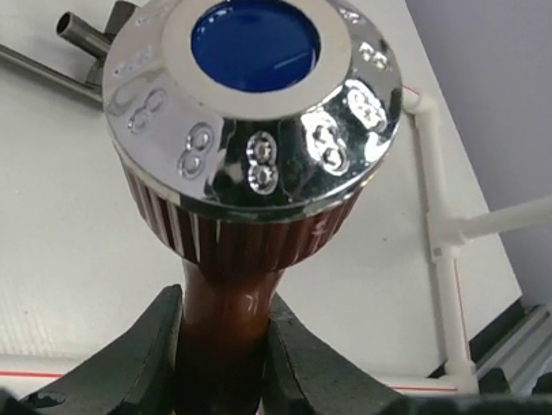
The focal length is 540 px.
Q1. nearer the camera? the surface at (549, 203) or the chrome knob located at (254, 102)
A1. the chrome knob located at (254, 102)

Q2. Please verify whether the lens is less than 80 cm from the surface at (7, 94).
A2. yes

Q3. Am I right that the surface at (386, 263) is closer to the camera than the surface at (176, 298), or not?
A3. no

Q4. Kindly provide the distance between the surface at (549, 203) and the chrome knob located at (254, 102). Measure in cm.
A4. 61.0 cm

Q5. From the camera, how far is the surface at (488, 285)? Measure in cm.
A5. 77.1 cm

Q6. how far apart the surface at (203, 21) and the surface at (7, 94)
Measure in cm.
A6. 36.3 cm

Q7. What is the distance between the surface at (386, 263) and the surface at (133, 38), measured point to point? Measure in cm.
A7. 58.0 cm

